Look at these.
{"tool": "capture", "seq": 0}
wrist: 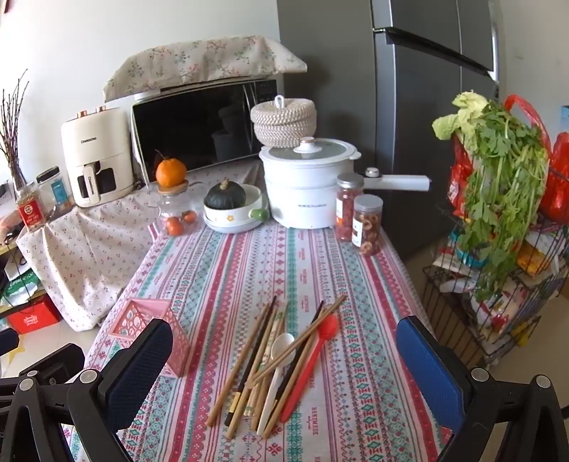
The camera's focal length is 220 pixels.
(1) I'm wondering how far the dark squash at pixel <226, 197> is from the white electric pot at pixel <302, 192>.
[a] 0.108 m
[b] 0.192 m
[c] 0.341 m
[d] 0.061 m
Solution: b
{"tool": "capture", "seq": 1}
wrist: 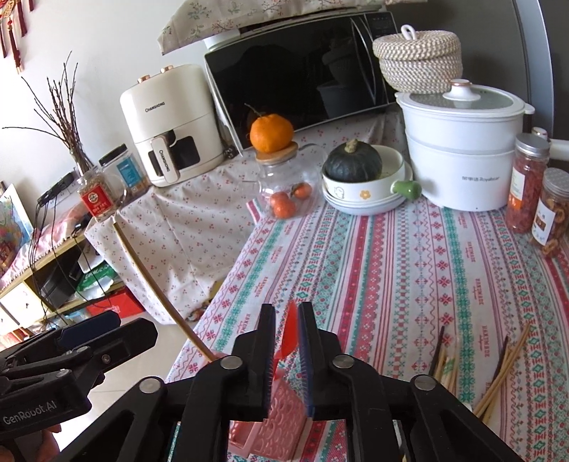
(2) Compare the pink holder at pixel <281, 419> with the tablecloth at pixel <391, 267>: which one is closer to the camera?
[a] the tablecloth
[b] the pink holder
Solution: b
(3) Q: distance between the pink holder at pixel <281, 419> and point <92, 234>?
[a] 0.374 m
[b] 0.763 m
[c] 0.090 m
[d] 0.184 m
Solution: b
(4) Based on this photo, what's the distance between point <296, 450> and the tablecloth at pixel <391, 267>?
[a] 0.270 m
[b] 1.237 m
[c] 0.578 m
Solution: a
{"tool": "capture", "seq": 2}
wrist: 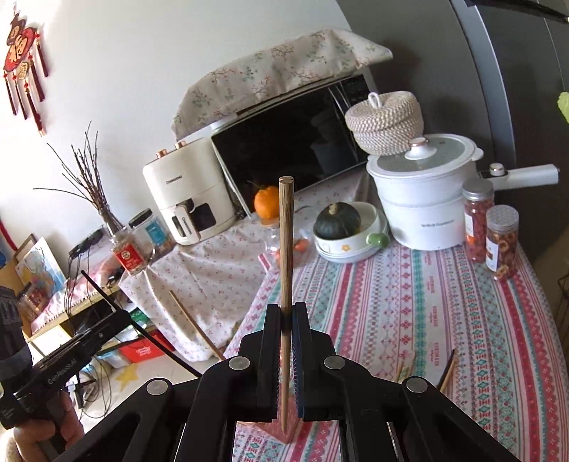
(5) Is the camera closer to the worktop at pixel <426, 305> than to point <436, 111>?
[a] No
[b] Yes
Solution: b
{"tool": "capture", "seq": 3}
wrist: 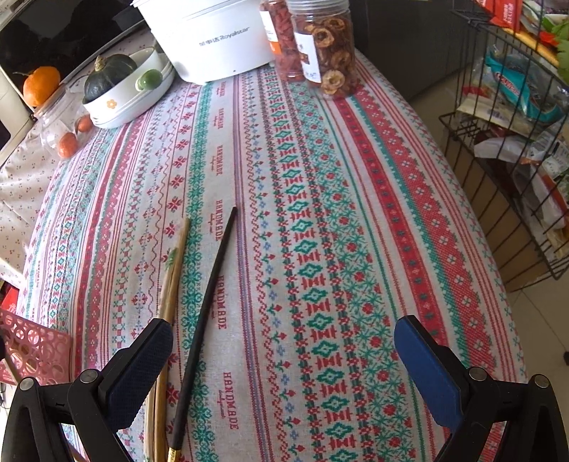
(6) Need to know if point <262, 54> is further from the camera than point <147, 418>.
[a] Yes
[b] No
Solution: a
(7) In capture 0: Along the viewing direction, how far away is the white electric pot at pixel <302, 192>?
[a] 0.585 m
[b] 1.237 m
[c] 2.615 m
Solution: a
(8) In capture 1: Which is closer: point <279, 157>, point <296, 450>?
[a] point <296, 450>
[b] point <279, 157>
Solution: a
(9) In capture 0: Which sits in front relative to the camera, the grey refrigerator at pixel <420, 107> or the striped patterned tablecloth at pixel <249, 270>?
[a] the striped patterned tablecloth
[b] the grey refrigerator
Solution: a
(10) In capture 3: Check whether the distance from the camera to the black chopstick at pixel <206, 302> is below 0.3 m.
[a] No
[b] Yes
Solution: b
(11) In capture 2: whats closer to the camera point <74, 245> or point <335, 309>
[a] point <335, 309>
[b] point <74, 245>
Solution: a
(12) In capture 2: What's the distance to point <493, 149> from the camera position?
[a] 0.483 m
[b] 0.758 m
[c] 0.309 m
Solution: a
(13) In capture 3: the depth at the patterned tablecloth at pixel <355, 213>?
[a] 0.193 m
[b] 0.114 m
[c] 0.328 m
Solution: a
